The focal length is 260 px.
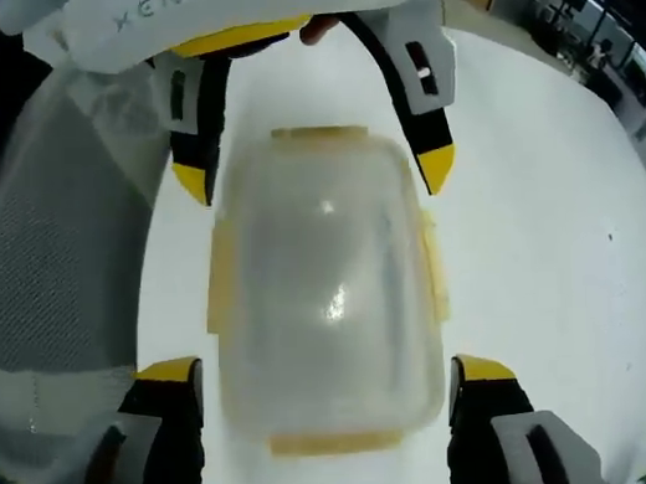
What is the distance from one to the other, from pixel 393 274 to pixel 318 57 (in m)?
0.302

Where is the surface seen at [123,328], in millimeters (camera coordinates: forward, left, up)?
(188, 190, -84)

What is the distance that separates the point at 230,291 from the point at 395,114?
0.791 feet

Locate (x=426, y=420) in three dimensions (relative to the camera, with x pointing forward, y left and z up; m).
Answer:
(0.156, -0.079, -0.137)

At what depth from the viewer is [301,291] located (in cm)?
19.3

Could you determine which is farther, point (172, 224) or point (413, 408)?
point (172, 224)

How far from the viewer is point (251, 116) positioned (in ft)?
0.833

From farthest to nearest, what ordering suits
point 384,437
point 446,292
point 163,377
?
point 446,292 → point 384,437 → point 163,377

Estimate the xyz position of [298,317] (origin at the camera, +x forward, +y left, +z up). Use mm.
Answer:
(186, 18, -55)

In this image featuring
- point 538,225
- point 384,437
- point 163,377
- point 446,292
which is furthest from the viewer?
point 538,225

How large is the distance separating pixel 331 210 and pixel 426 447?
21.3cm

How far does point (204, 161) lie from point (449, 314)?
7.80 inches

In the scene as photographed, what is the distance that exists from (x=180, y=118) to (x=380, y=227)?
16.4 centimetres

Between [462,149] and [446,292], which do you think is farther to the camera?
[462,149]

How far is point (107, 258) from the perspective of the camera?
0.616 ft

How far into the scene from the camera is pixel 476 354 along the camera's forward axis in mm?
173

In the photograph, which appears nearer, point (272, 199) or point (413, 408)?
point (413, 408)

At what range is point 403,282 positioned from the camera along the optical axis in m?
0.194

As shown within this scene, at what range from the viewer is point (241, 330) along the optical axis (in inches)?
7.14

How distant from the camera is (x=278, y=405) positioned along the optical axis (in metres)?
0.162

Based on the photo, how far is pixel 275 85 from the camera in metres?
0.273

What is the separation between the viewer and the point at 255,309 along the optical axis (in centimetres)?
18.7

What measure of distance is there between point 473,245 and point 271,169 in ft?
0.636
